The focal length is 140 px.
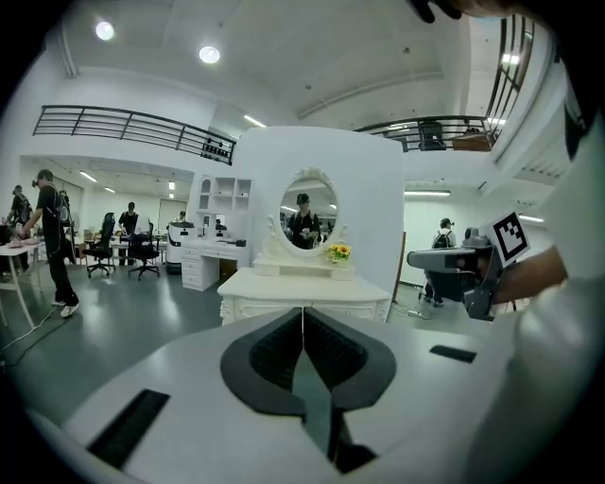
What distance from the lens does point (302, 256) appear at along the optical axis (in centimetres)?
108.5

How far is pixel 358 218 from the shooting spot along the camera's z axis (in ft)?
4.323

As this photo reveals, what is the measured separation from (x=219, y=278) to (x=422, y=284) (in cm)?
467.8

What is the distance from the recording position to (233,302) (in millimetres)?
663

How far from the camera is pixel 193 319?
1.267m

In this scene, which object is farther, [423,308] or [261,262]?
[423,308]

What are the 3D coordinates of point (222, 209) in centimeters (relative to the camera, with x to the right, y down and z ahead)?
(-137.2, -54.2, 226.1)

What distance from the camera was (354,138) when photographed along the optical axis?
1.339 m

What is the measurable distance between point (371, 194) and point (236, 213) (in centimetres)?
203.9

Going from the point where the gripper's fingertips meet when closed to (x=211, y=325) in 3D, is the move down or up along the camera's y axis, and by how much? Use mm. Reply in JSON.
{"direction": "down", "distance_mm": 863}

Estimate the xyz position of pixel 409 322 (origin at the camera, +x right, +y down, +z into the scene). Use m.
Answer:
(1.499, 1.146, 1.543)

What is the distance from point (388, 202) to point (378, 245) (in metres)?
0.403

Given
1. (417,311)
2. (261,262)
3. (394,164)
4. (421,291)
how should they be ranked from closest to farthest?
(261,262), (394,164), (417,311), (421,291)

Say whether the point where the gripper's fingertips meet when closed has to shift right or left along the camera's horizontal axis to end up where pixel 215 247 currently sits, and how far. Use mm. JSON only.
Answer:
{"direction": "left", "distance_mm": 1272}

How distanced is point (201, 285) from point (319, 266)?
6.513ft

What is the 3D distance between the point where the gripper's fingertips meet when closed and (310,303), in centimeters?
66.5

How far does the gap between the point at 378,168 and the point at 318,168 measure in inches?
26.15

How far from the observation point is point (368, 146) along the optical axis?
125.2 centimetres

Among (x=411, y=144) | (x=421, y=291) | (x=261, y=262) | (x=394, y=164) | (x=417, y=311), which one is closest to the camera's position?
(x=261, y=262)

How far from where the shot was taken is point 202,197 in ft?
7.086

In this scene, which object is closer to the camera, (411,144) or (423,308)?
(423,308)

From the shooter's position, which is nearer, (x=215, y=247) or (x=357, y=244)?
(x=357, y=244)

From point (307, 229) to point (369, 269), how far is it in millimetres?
698

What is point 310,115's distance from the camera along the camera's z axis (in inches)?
196.29

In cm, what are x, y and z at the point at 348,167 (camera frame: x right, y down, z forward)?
(49.8, -78.3, 139.5)

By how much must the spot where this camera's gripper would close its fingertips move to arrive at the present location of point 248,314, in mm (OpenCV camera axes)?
(-280, 321, 542)

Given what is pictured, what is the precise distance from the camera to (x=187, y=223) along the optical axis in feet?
7.993
